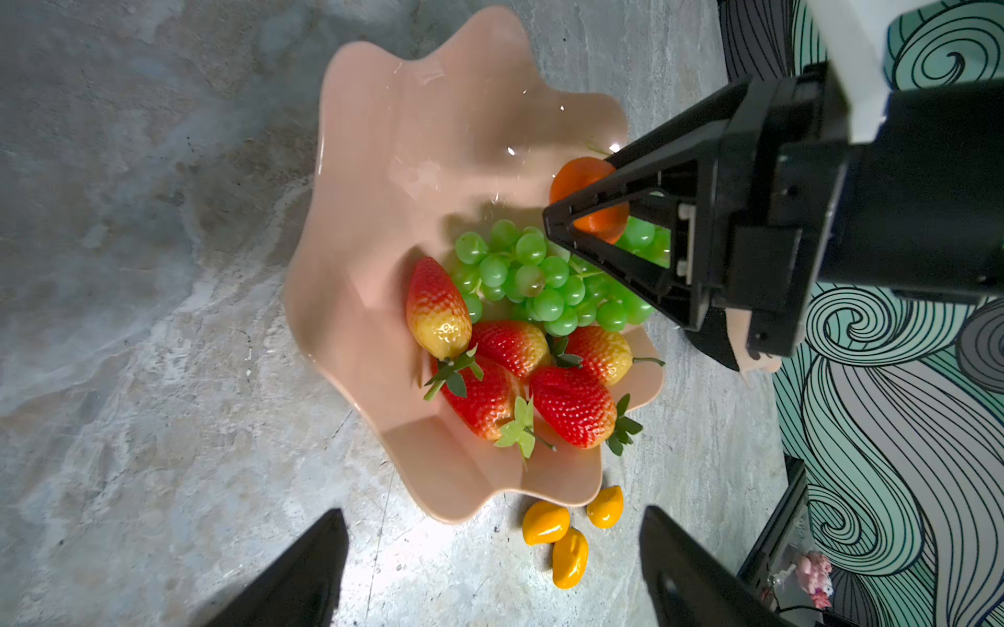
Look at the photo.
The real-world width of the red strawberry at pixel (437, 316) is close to 3.1 centimeters.
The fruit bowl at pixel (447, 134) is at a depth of 21.0 centimeters.
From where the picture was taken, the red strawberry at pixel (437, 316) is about 18.2 centimeters away.
